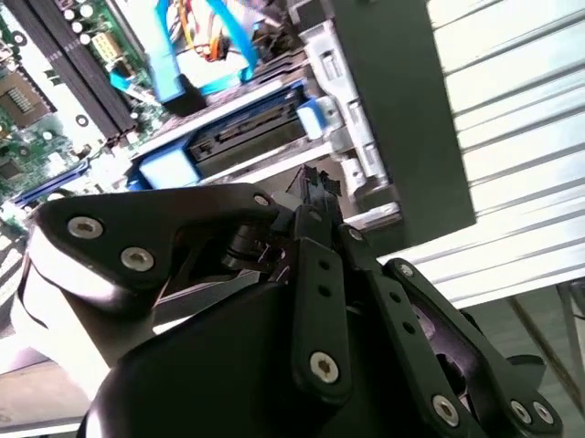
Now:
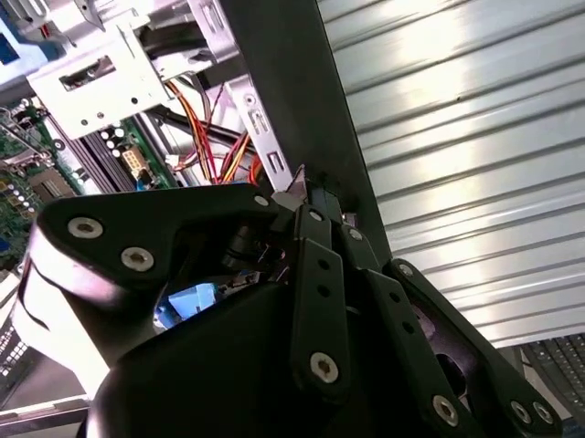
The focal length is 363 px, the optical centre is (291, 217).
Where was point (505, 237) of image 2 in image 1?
[556, 132]
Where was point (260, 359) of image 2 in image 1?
on the gripper
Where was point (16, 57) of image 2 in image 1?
out of view
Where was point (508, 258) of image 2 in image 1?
[561, 161]
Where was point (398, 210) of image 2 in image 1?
hidden
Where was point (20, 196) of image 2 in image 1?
out of view
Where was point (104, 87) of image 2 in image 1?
out of view
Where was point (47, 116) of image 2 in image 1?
out of view
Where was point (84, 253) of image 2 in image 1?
on the gripper
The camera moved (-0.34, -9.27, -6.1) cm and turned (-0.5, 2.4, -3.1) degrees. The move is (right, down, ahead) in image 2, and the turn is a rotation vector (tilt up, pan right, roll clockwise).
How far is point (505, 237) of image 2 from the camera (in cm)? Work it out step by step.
Same point in image 1: (556, 132)
Lens distortion: small
With the camera's turn undone = (556, 132) rotated by (0.5, -2.4, 3.1) degrees = (538, 145)
Disparity in y = 145 − 237 = -92 px
Pixels from centre = 145 − 217 = -72 px
Depth = (focal length × move down − pixels from centre × move ahead) / disparity = (363 × (-9.27) − (-72) × (-6.1)) / (-92) = (-3365.01 − 439.2) / (-92) = -3804.21 / (-92) = 41.4 cm
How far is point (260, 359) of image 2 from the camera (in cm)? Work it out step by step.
Same point in image 1: it moves with the camera, so can't triangulate
Depth ≈ 6.9 cm
